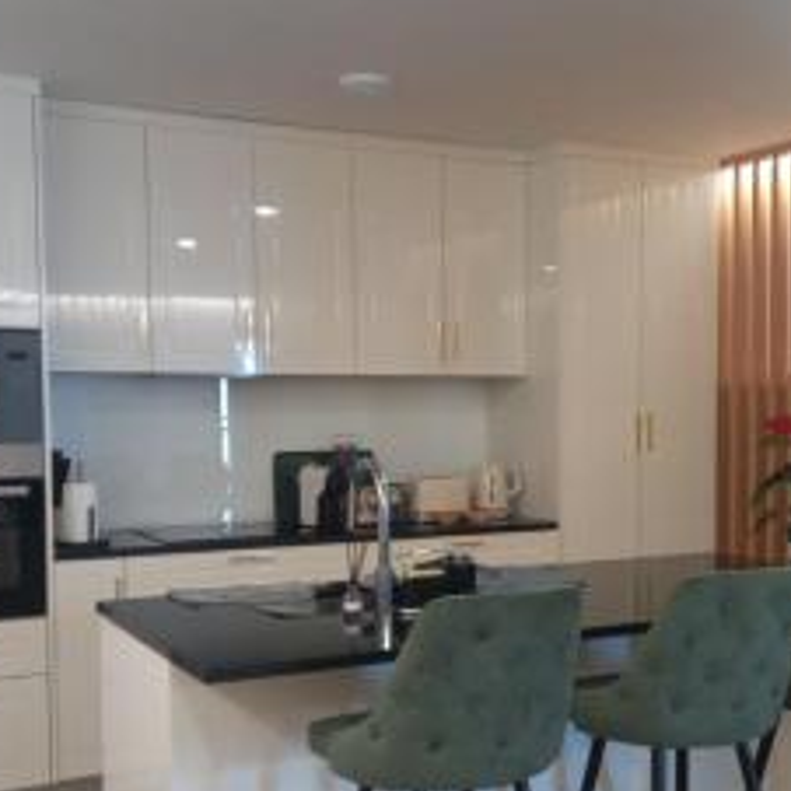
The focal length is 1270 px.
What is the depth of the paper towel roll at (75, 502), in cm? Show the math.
Edges: (67, 452), (69, 544)
True size ≈ 32.2 cm
Apparent size = sqrt((69 - 67)^2 + (544 - 452)^2) = 92 px
Depth = focal length * true size / apparent size = 1270 * 32.2 / 92 = 444.5 cm
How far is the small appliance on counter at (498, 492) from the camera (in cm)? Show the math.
Edges: (497, 463), (497, 520)
True size ≈ 24.3 cm
Apparent size = 520 - 463 = 57 px
Depth = focal length * true size / apparent size = 1270 * 24.3 / 57 = 541.4 cm
